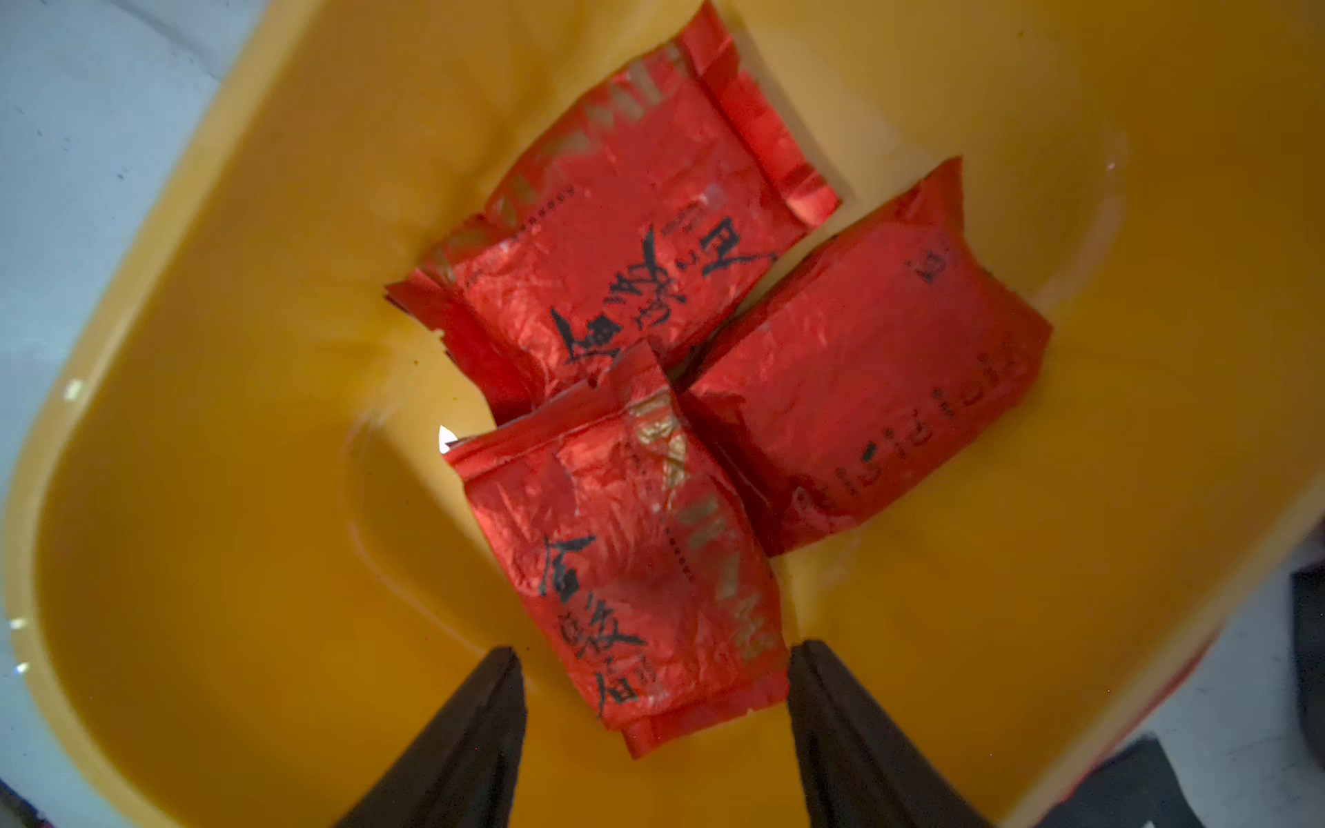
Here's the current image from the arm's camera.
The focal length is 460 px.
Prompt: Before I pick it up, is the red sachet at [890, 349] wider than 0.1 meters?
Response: No.

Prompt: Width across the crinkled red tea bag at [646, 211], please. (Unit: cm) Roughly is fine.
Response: About 6 centimeters.

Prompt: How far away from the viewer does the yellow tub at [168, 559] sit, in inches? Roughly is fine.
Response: About 4 inches.

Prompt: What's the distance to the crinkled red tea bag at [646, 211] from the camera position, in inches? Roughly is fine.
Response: About 4 inches.

